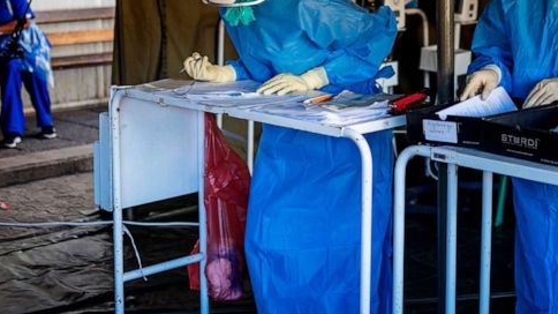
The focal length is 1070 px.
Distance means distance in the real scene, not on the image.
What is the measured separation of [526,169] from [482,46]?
773mm

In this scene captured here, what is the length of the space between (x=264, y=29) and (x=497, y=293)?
1497mm

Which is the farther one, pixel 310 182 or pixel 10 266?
pixel 10 266

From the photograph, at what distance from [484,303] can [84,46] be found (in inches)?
238

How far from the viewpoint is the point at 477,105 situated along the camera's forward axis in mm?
2589

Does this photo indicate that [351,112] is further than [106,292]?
No

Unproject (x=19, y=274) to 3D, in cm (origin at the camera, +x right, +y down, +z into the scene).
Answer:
(-105, 47, 443)

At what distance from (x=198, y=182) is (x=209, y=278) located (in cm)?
31

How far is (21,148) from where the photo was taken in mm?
6814

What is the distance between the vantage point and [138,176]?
3330 mm

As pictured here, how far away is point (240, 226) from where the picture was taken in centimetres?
344

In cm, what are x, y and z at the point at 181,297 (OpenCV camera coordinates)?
(-37, 53, 411)

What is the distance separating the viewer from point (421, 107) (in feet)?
8.66

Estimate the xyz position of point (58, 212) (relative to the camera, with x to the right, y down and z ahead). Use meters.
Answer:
(-1.10, 0.28, 5.47)

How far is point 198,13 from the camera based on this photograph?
17.8ft

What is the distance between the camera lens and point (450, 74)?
2.95m

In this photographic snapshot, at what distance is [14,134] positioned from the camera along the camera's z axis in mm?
6889

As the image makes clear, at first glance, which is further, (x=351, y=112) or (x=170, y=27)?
(x=170, y=27)

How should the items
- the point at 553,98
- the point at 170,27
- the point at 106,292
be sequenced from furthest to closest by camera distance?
the point at 170,27, the point at 106,292, the point at 553,98

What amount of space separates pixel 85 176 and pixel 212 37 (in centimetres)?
136

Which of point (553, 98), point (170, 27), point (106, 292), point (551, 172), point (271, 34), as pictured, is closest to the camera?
point (551, 172)

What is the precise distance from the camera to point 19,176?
20.3 ft

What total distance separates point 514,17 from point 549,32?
115 millimetres
